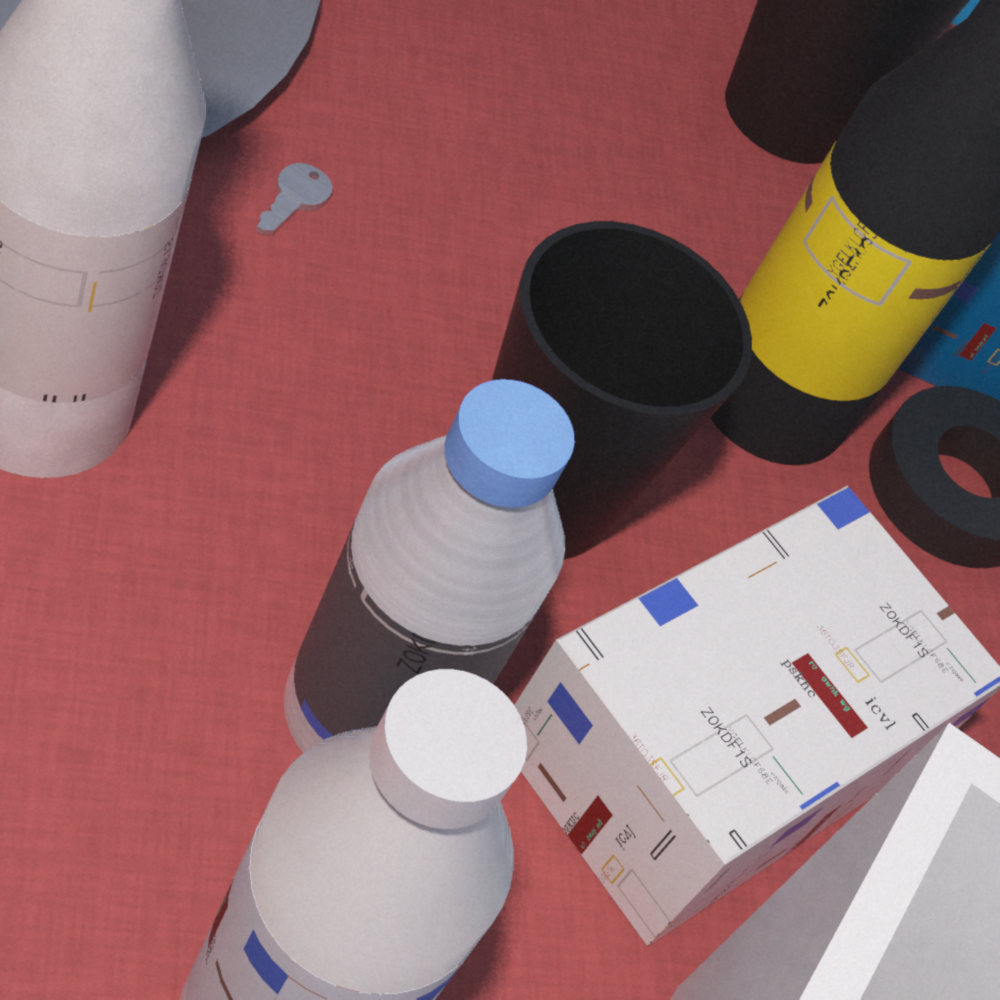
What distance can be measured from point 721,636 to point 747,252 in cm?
23.5

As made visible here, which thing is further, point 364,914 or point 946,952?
point 946,952

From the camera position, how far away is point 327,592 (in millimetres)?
542

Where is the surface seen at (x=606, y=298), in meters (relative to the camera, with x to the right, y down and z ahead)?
(0.034, -0.065, 0.624)

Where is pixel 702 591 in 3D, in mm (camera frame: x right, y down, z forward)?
(61, 27, 579)

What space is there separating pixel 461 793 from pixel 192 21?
43.0 centimetres

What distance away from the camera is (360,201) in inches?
28.07

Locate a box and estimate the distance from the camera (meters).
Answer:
[744, 708], 0.559 meters

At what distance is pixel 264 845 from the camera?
42.7 centimetres

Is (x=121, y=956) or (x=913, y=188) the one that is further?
(x=913, y=188)

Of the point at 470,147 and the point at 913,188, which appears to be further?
the point at 470,147

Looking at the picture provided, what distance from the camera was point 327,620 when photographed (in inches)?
21.24

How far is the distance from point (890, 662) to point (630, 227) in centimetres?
15.6

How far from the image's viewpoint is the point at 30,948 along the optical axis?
1.713 ft

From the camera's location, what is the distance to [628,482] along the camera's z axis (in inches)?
23.71

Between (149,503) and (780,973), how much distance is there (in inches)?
10.75

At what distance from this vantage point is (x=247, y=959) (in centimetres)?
45.0

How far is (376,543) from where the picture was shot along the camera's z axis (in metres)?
0.501
